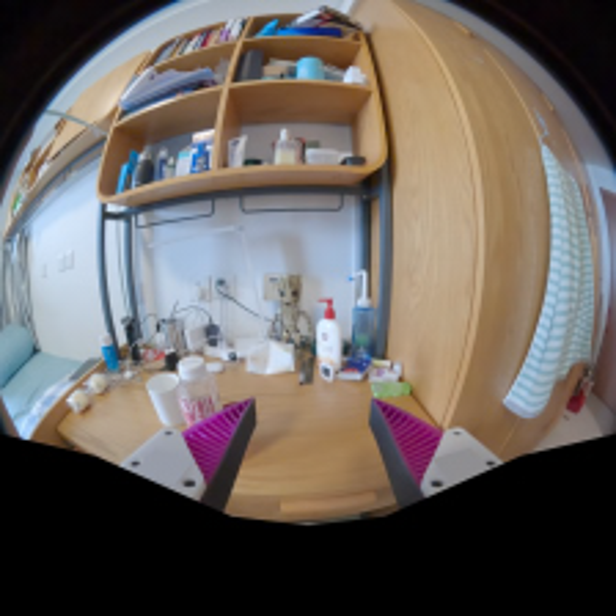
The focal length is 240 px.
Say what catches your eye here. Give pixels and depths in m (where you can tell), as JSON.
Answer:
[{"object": "red cap", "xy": [328, 312], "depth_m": 0.602}, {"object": "clear cup", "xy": [171, 402]}, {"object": "window", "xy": [565, 276]}, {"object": "wooden desk", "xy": [309, 446], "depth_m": 0.366}]

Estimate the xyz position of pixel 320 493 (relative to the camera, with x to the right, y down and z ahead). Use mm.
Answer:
(16, 265, 264)

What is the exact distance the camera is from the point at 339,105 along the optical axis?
0.54 meters

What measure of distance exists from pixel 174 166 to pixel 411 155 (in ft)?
2.25

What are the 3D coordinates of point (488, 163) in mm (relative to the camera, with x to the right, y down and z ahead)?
(276, -221, 233)

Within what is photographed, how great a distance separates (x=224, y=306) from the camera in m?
0.79

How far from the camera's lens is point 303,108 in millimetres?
558

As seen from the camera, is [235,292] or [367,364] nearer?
[367,364]

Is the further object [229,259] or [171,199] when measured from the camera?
[229,259]

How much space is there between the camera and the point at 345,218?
77.1 cm

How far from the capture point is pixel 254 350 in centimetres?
61.9

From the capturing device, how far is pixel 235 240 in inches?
29.38

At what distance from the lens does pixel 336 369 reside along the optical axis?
59.3 centimetres

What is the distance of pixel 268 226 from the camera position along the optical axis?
2.462 feet

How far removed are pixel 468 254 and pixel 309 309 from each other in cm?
58.4

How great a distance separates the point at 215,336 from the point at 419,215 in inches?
25.46

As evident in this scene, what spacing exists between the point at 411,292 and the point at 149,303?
86.3 centimetres

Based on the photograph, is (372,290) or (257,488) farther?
(372,290)
